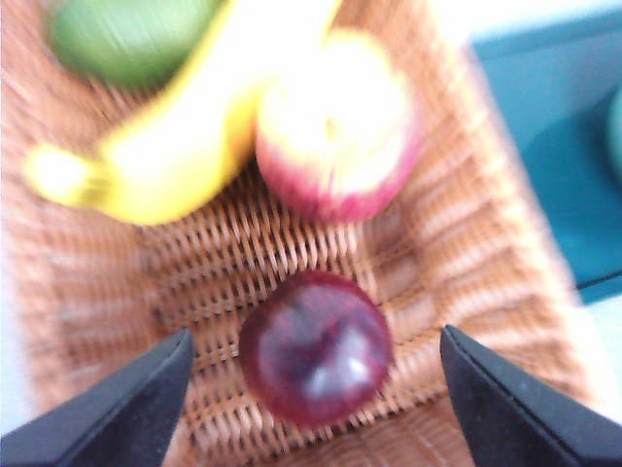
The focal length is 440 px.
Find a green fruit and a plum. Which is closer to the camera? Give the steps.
Green fruit: at (127, 33), depth ≈ 19.3 cm
Plum: at (316, 348), depth ≈ 15.4 cm
Compare the depths: 15.4 < 19.3
Closer to the camera: plum
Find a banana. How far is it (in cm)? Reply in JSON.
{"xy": [166, 146], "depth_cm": 17.4}
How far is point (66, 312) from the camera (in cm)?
16.5
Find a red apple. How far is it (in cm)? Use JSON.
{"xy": [335, 127], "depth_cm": 17.0}
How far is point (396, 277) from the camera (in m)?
0.225
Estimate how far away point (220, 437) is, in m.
0.204
